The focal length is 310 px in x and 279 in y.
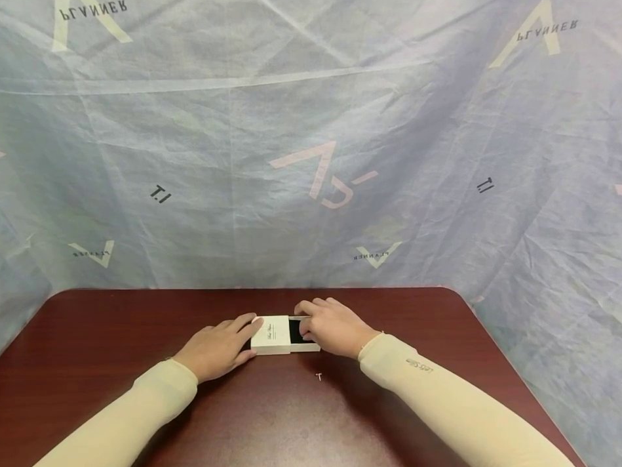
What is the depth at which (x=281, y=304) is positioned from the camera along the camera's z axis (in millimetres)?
746

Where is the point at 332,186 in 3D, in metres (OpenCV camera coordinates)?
(0.037, -0.093, 0.552)

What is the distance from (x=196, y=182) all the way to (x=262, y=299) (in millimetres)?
374

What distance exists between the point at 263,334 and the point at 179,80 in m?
0.510

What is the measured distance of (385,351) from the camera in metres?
0.482

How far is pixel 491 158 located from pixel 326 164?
0.328 m

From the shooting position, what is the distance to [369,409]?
598mm

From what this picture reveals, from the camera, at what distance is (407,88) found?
45.8 centimetres

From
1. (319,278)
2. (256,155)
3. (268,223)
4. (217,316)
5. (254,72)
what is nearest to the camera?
(254,72)

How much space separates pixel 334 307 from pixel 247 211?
0.842ft

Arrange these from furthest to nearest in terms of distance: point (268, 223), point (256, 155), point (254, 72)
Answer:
1. point (268, 223)
2. point (256, 155)
3. point (254, 72)

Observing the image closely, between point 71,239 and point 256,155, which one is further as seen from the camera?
point 71,239

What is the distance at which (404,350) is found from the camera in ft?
1.550

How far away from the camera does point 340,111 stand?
478 mm

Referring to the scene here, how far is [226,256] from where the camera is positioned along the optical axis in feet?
2.139

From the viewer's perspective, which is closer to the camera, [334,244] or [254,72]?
[254,72]

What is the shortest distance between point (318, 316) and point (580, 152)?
0.542 m

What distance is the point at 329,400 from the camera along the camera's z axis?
0.555 m

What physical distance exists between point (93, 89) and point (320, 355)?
0.617 m

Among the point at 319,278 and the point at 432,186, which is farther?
the point at 319,278

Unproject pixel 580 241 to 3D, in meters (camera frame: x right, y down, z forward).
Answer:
(0.472, 0.015, 0.567)

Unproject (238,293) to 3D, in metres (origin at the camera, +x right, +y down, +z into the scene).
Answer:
(-0.180, 0.165, 0.762)

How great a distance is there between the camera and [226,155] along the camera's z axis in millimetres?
487
